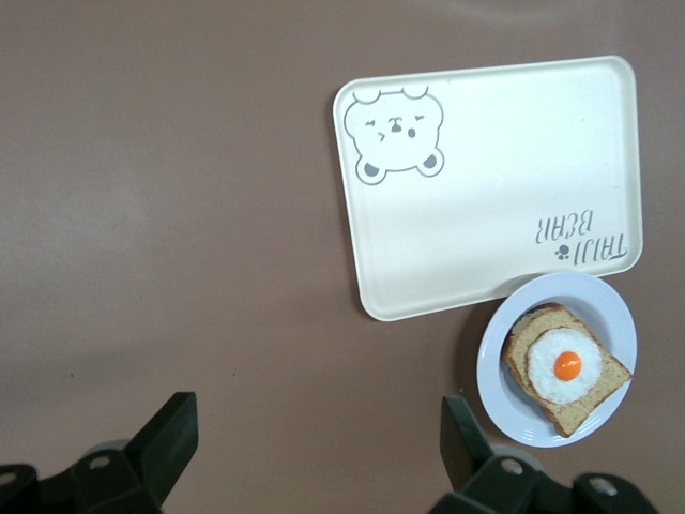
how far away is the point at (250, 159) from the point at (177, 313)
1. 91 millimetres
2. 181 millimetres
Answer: 2.
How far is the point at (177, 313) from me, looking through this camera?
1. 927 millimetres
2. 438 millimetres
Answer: 2.
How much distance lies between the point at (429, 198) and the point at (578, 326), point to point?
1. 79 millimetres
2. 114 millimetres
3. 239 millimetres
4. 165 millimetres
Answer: 3.
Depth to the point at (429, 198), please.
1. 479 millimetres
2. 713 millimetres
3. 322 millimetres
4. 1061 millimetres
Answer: 1.
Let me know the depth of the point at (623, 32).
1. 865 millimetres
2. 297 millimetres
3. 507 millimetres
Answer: 3.
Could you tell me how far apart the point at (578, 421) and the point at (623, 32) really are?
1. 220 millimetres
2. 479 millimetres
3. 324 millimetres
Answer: 2.
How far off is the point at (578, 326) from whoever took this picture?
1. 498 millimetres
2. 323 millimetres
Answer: 1.
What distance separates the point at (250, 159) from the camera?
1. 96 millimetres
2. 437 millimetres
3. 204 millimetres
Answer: 2.
